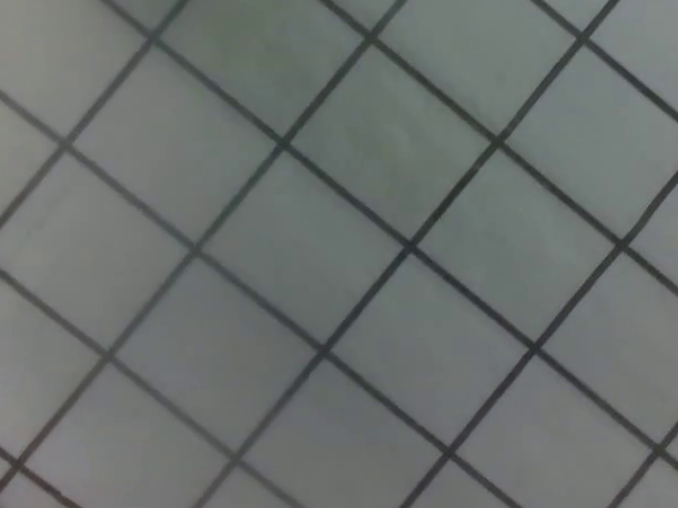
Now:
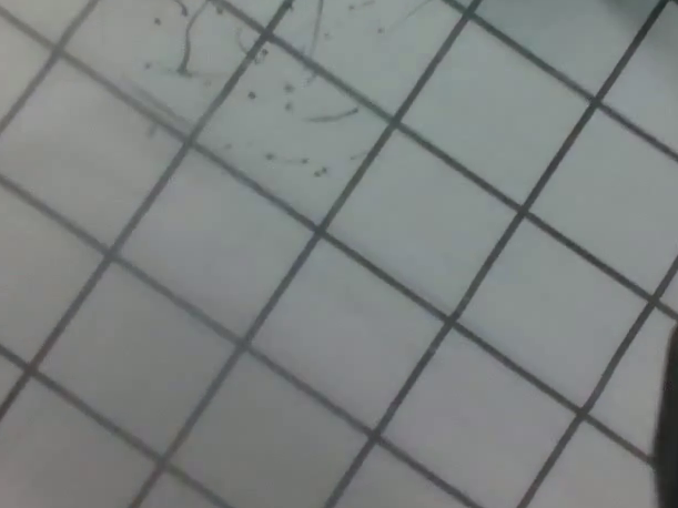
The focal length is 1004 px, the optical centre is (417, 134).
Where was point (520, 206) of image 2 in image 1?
[581, 33]
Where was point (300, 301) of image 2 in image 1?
[343, 106]
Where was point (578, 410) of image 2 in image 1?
[618, 242]
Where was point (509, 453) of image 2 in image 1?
[542, 279]
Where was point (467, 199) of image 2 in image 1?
[526, 19]
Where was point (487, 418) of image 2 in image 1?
[523, 243]
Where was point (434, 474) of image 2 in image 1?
[464, 292]
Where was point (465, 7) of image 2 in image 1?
out of view
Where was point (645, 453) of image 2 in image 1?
out of view
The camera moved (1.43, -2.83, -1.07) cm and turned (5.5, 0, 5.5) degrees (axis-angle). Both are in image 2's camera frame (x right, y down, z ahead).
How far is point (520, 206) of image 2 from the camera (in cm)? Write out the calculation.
Match in image 1: (581, 33)
Lens distortion: small
Corrected for the turn = (581, 33) rotated by (-5.5, 0, -5.5) degrees = (574, 114)
Parallax in y = 114 − 206 = -92 px
Pixels from centre = 114 − 134 = -20 px
Depth = (focal length × move down − pixels from centre × move ahead) ÷ parallax = (1004 × (-2.83) − (-20) × (-1.07)) ÷ (-92) = (-2841.32 − 21.4) ÷ (-92) = -2862.72 ÷ (-92) = 31.1 cm
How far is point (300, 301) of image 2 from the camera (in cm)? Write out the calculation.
Match in image 1: (343, 106)
Lens distortion: small
Corrected for the turn = (343, 106) rotated by (-5.5, 0, -5.5) degrees = (345, 210)
Parallax in y = 210 − 301 = -91 px
Pixels from centre = 210 − 134 = 76 px
Depth = (focal length × move down − pixels from centre × move ahead) ÷ parallax = (1004 × (-2.83) − 76 × (-1.07)) ÷ (-91) = (-2841.32 − (-81.32)) ÷ (-91) = -2760 ÷ (-91) = 30.3 cm
